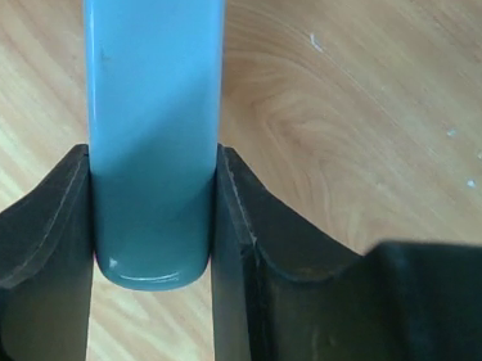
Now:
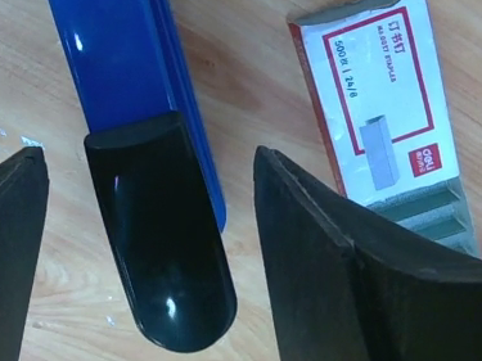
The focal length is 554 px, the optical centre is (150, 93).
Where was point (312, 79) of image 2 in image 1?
out of view
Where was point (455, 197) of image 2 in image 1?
out of view
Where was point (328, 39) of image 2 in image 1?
out of view
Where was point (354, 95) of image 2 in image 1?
out of view
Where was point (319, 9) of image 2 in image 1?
out of view
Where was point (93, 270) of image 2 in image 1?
out of view
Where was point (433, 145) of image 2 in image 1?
out of view
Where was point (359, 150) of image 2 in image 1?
out of view
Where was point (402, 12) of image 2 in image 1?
out of view
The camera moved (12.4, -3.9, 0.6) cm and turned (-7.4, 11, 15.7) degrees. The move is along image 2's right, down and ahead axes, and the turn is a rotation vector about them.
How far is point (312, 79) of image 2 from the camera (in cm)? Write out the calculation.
In image 1: out of view, so can't triangulate
Depth: about 17.3 cm
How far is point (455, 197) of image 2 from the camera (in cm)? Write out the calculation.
In image 1: out of view, so can't triangulate
Depth: about 19.2 cm
